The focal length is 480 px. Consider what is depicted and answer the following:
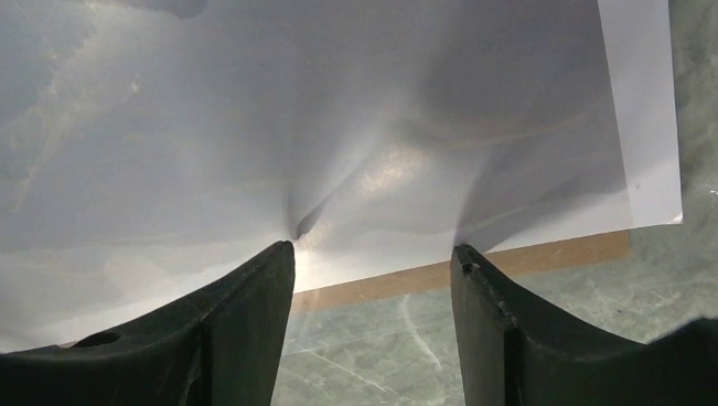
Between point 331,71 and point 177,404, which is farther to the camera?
point 331,71

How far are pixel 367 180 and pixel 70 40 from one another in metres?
0.081

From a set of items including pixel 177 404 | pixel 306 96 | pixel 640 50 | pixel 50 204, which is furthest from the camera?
pixel 50 204

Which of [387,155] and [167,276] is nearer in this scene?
[387,155]

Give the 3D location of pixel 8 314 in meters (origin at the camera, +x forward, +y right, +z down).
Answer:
(0.211, -0.147, 0.047)

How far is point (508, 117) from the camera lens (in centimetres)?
11.4

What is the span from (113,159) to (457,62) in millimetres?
102

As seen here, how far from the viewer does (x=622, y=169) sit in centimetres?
12.0

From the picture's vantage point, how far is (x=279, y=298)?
5.20 inches

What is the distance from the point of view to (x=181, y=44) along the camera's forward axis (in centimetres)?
11.4

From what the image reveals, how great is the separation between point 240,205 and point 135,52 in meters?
0.052

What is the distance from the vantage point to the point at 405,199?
0.137 m

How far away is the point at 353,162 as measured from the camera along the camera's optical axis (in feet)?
0.429

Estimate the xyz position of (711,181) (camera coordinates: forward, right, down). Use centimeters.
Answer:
(11.9, 9.3, -0.6)

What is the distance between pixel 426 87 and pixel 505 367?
0.215 feet

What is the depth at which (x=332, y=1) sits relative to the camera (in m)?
0.101

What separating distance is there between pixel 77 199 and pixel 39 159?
0.016 m

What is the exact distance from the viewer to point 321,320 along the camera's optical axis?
188mm

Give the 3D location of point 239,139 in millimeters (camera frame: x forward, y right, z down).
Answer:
(131, -32, -17)

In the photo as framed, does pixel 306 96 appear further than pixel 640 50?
Yes

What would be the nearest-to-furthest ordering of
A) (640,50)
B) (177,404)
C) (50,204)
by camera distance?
(177,404)
(640,50)
(50,204)

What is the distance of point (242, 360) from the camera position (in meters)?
0.100
